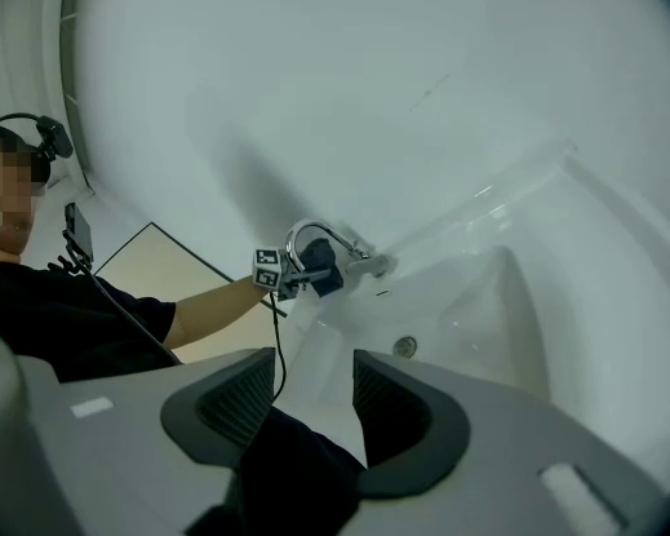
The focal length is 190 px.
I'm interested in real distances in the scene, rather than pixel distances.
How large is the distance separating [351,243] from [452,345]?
34.1 centimetres

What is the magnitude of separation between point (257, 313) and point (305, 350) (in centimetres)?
55.0

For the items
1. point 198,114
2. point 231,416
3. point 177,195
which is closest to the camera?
point 231,416

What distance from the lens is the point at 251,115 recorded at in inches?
14.30

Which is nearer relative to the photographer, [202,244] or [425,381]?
[425,381]

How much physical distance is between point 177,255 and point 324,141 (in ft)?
3.789

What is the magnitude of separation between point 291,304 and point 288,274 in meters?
0.582

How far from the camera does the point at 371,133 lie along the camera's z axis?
1.116 feet

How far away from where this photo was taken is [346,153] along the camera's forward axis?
38.5 cm

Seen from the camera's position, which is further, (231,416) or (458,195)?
(458,195)

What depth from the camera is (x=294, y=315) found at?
0.829 meters

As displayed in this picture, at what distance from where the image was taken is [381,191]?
1.408 feet

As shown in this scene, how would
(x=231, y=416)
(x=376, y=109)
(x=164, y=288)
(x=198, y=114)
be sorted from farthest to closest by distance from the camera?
(x=164, y=288), (x=198, y=114), (x=376, y=109), (x=231, y=416)

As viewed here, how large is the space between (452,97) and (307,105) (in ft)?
0.921

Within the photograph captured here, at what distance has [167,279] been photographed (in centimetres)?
90.9

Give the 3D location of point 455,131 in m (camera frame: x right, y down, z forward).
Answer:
(0.230, -0.249, 0.285)

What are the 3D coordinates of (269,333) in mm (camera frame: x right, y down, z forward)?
(-377, 388, 1067)

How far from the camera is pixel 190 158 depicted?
503mm

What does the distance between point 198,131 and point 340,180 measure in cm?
46.5

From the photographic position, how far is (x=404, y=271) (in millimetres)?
471

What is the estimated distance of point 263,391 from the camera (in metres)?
0.096

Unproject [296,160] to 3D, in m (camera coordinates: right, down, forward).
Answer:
(-0.093, -0.264, 0.430)

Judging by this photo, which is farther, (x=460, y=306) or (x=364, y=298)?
(x=364, y=298)
